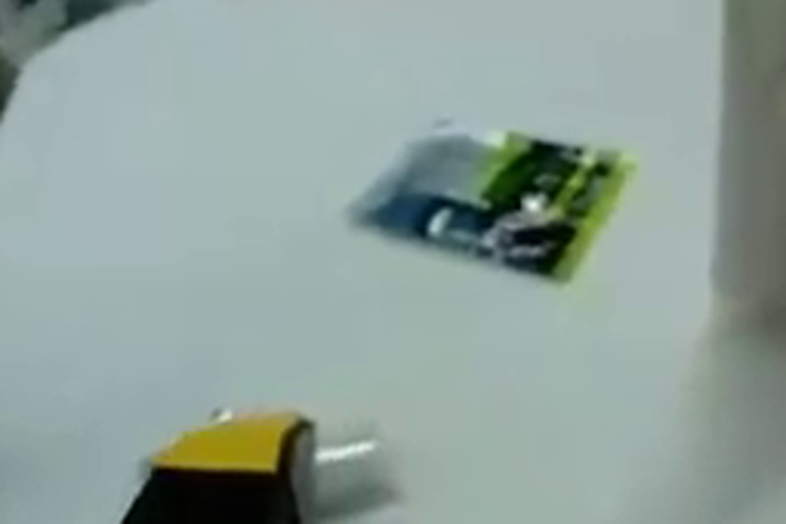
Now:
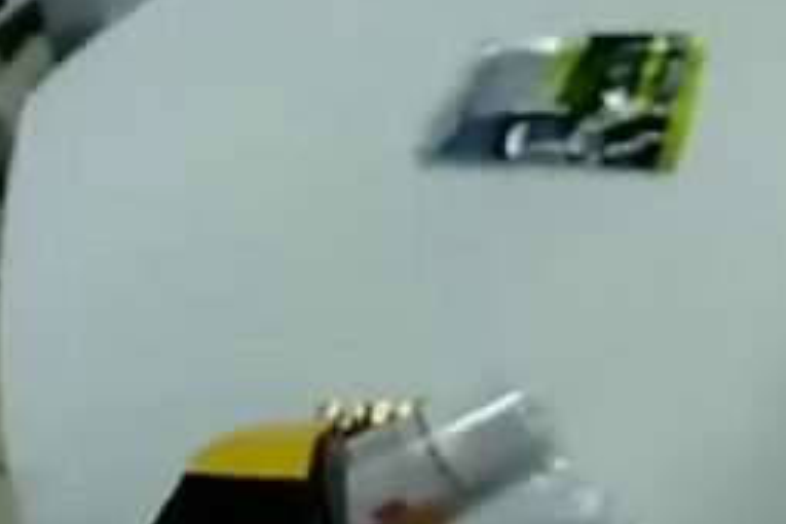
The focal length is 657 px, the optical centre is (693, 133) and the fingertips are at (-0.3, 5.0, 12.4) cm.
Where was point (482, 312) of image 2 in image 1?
[368, 368]
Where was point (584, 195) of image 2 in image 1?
[483, 287]
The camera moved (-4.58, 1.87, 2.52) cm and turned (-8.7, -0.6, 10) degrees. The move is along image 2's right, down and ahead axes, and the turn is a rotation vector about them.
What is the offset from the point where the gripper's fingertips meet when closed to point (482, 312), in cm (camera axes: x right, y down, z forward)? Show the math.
In image 1: (368, 368)
Lens distortion: too large to triangulate
Depth ≈ 27.8 cm
Right of the camera ≈ -9.5 cm
Down from the camera ≈ 8.1 cm
Offset = (right, down, depth) − fingertips = (-9.5, 8.1, 27.8) − (-0.3, 5.0, 12.4) = (-9.2, 3.1, 15.4) cm
Between the fingers? no
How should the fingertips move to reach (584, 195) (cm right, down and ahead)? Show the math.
In image 1: (483, 287)
Lens distortion: too large to triangulate
Depth ≈ 32.6 cm
Right of the camera = (x − centre x) × depth ÷ focal length = (584 − 693) × 32.6 ÷ 657 = -5.4 cm
Down from the camera = (y − centre y) × depth ÷ focal length = (195 − 133) × 32.6 ÷ 657 = 3.1 cm
Offset = (right, down, depth) − fingertips = (-5.4, 3.1, 32.6) − (-0.3, 5.0, 12.4) = (-5.1, -1.9, 20.2) cm
Between the fingers? no
